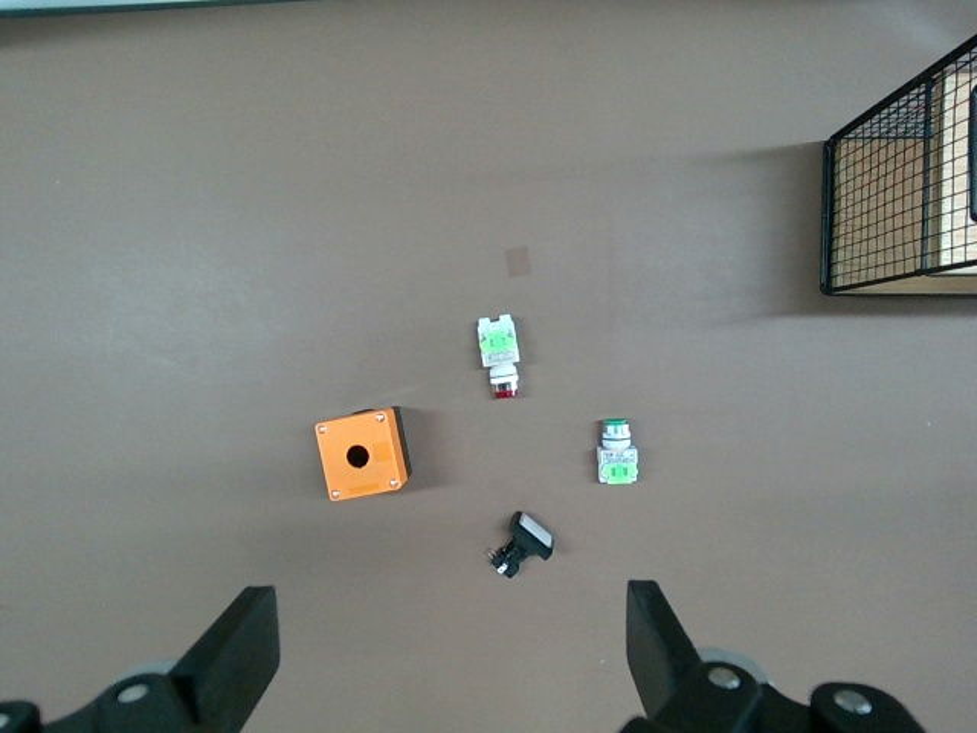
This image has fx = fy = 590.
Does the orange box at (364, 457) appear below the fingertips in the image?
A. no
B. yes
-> A
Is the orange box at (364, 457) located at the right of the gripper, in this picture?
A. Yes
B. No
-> B
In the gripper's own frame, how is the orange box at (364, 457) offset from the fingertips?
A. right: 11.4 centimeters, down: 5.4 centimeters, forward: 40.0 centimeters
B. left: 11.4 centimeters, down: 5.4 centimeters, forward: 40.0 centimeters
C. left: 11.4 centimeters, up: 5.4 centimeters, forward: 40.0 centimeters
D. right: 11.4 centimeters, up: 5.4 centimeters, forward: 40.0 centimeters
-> B
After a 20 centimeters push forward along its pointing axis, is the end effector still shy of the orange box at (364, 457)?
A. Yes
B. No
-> A
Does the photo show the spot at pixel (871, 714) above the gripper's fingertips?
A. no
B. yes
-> A
